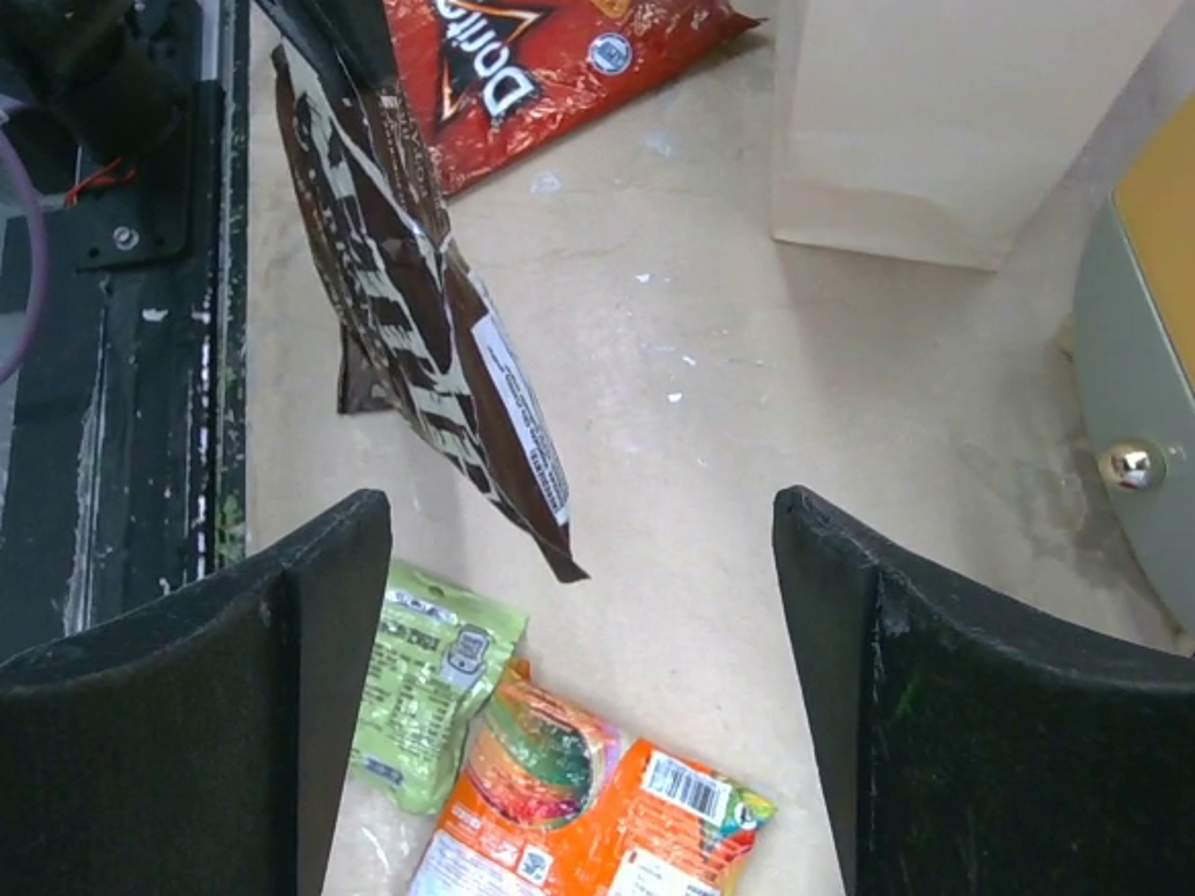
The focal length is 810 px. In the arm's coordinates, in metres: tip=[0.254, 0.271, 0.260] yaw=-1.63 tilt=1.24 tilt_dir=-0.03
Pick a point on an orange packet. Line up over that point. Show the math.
Orange packet: at (573, 817)
Where the gripper would land: (633, 627)
Gap right in the picture ≈ -0.025 m
Gap up in the picture ≈ -0.079 m
Picture right, in the arm's axes = (cos(yaw), sin(yaw)) = (cos(-1.63), sin(-1.63)) = (-0.059, -0.998)
Picture up, in the arm's axes = (-sin(yaw), cos(yaw)) = (0.998, -0.059)
Move = gap right × picture right + gap up × picture up = -0.025 × (-0.059, -0.998) + (-0.079) × (0.998, -0.059) = (-0.077, 0.030) m
Goal = tip + move = (0.254, 0.271) + (-0.077, 0.030) = (0.177, 0.301) m
Length of the move = √((-0.077)² + 0.030²) = 0.083 m
Already lined up (within 0.02 m)? 0.083 ≥ 0.02, so no
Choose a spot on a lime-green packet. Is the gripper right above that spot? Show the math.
Lime-green packet: at (430, 684)
Where the gripper would land: (633, 627)
Gap right in the picture ≈ -0.094 m
Gap up in the picture ≈ -0.026 m
Picture right, in the arm's axes = (cos(yaw), sin(yaw)) = (cos(-1.63), sin(-1.63)) = (-0.059, -0.998)
Picture up, in the arm's axes = (-sin(yaw), cos(yaw)) = (0.998, -0.059)
Move = gap right × picture right + gap up × picture up = -0.094 × (-0.059, -0.998) + (-0.026) × (0.998, -0.059) = (-0.020, 0.095) m
Goal = tip + move = (0.254, 0.271) + (-0.020, 0.095) = (0.234, 0.366) m
Length of the move = √((-0.020)² + 0.095²) = 0.097 m
Lined up (within 0.02 m)? 0.097 ≥ 0.02, so no
